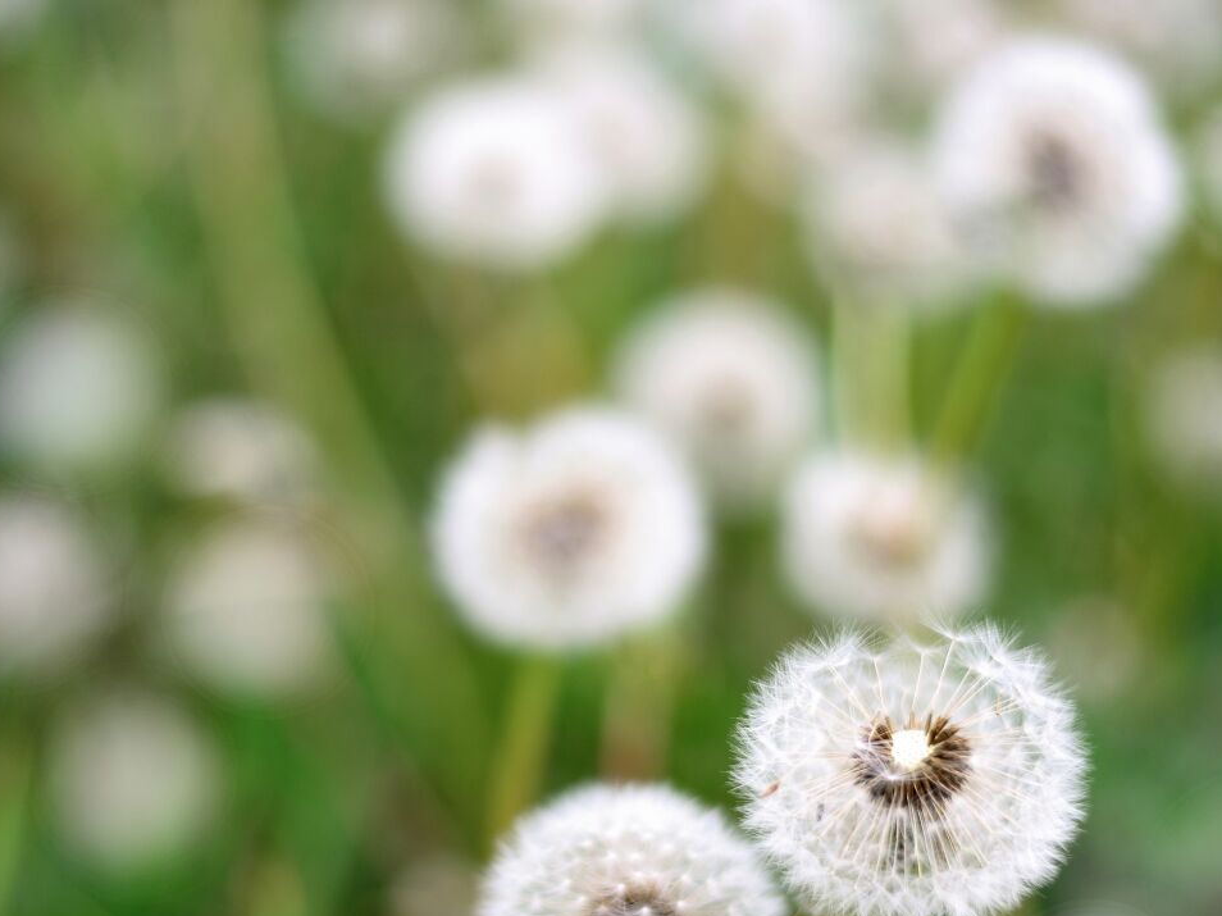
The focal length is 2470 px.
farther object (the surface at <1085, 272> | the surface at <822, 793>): the surface at <1085, 272>
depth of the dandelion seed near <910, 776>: 314mm
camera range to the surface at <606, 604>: 442mm
